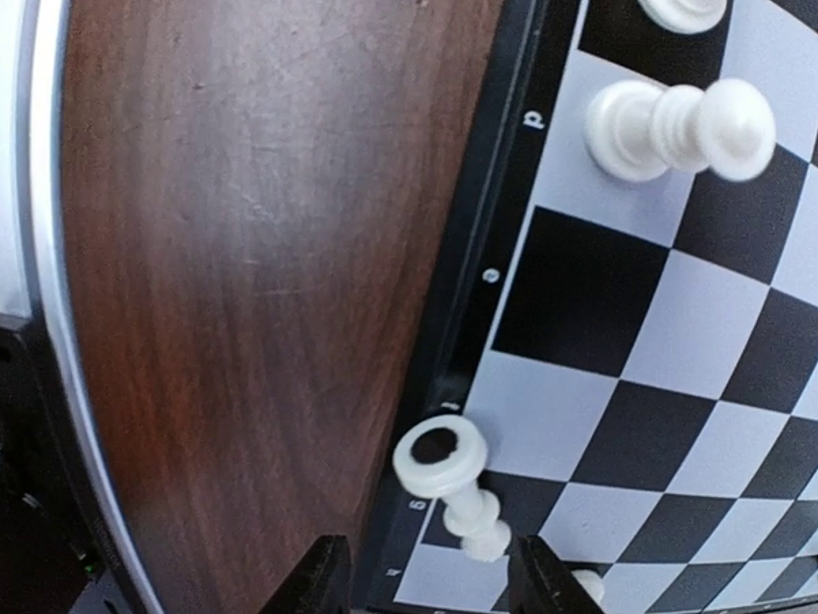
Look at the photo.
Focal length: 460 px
| left/right shift for the white chessman at pixel [707, 136] | right 3 cm |
| fingertip centering move for the chessboard at pixel [640, 341] | right 5 cm, up 4 cm |
| fingertip plane to the chessboard at pixel [640, 341] | 2 cm |
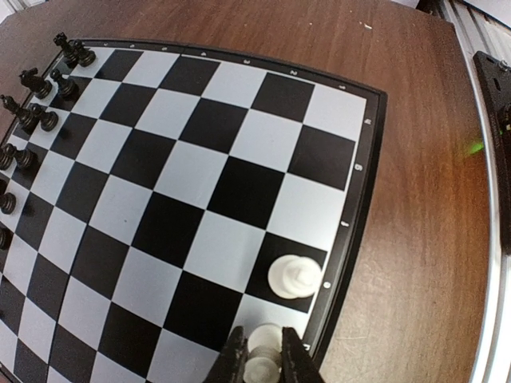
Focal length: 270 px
| left/right shift for the board at pixel [192, 165] | left 4 cm |
| fingertip centering move for the black chessmen at pixel [66, 84] | left 15 cm, up 10 cm |
| fingertip plane to the board at pixel [192, 165] | 7 cm |
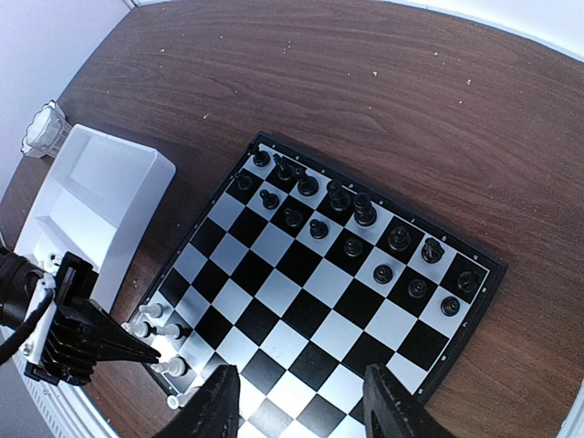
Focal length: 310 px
| left/right shift for the white chessman at pixel [175, 367] | left 12 cm |
| fingertip plane to the black chessmen at pixel [432, 251] | 14 cm |
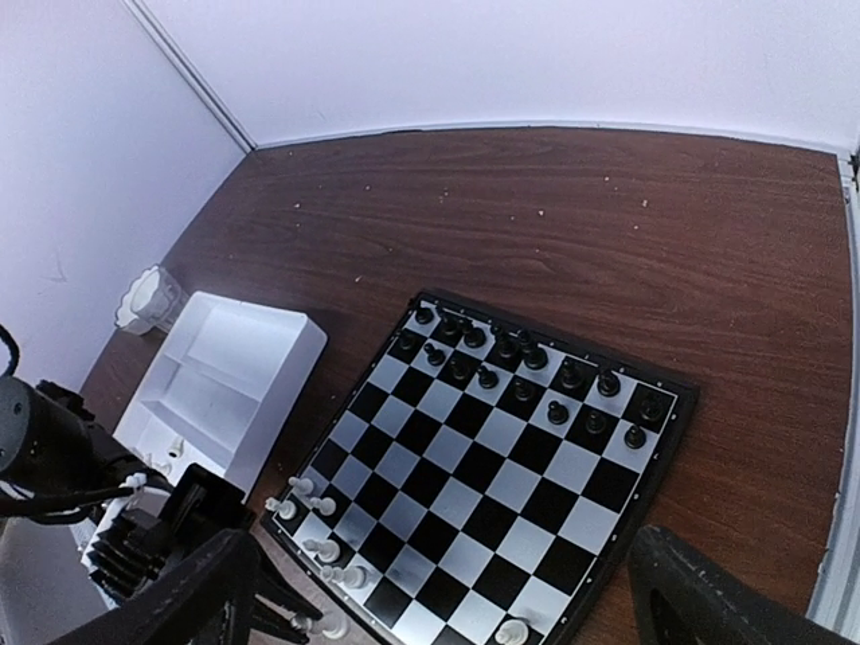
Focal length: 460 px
| left/right shift for the white chessman at pixel [327, 550] | left 9 cm |
| fingertip plane to the black chessmen at pixel [608, 382] | 21 cm |
